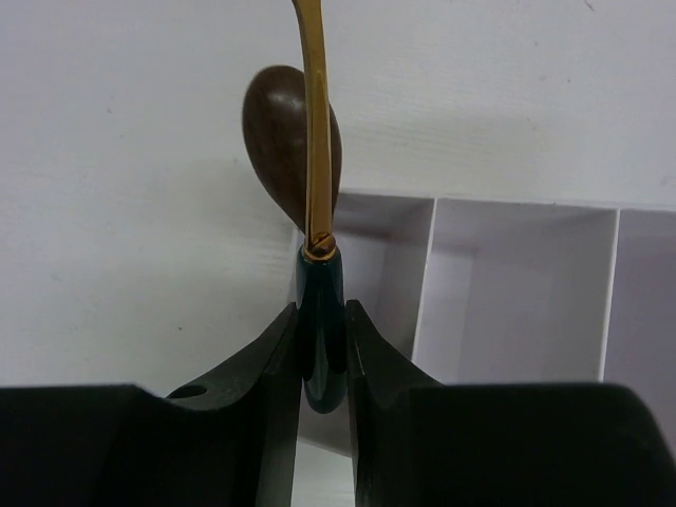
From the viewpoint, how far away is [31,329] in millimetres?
219

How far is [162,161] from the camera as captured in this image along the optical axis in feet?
0.76

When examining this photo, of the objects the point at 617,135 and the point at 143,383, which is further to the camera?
the point at 617,135

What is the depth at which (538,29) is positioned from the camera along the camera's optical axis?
9.84 inches

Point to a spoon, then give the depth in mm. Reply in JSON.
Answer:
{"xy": [320, 281], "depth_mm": 111}

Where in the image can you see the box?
(518,285)

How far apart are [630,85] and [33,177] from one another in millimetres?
350

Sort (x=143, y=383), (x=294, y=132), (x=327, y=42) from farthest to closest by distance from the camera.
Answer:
(x=327, y=42) → (x=143, y=383) → (x=294, y=132)

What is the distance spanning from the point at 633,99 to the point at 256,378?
28.4 cm

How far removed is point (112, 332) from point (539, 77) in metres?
0.28

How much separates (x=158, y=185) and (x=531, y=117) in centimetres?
21.8

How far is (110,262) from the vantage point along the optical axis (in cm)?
22.5

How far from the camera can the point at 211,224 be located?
0.753 feet

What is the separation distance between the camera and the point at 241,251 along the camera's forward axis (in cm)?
22.9

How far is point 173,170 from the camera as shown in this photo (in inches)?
9.07

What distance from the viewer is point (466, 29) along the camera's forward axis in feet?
0.81

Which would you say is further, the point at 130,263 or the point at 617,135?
the point at 617,135

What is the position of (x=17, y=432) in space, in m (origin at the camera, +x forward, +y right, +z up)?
(0.032, -0.025, -0.013)

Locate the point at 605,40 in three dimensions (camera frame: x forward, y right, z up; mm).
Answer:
(252, 162, 132)
